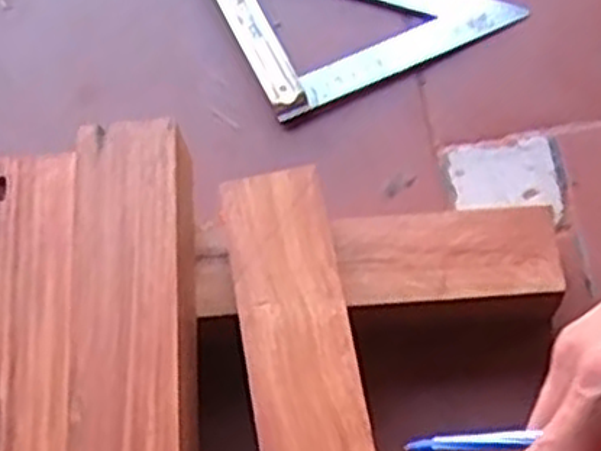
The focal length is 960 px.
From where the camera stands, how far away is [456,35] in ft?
2.189

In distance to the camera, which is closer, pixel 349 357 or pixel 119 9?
pixel 349 357

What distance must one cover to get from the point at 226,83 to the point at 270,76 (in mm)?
30

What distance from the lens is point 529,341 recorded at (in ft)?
1.872

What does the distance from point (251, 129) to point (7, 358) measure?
0.231m

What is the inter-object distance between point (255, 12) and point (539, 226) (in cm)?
25.7

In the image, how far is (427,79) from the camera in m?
0.658

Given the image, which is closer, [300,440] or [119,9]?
[300,440]

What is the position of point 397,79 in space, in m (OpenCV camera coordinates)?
(0.067, -0.100, 0.657)

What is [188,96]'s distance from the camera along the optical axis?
65.1cm

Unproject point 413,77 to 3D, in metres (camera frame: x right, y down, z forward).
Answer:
(0.078, -0.102, 0.658)

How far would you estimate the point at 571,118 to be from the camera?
0.637 metres

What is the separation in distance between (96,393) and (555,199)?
12.36 inches

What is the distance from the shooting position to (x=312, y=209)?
0.505 meters

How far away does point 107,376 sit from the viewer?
477mm

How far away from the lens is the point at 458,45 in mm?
667

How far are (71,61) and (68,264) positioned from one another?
0.213 m

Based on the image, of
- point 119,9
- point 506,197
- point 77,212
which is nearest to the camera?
point 77,212

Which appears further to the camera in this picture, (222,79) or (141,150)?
(222,79)

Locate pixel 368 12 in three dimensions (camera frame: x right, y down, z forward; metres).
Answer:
(0.048, -0.150, 0.678)

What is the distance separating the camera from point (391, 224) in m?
0.557

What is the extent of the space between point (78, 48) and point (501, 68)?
0.292 m

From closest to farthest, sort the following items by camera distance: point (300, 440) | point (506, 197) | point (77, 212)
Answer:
point (300, 440) < point (77, 212) < point (506, 197)
